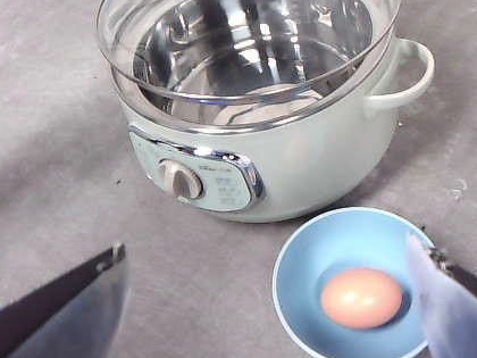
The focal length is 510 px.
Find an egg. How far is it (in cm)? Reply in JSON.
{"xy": [362, 298], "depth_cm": 36.6}
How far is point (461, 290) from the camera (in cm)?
10.4
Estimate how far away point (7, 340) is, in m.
0.082
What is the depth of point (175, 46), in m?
0.472
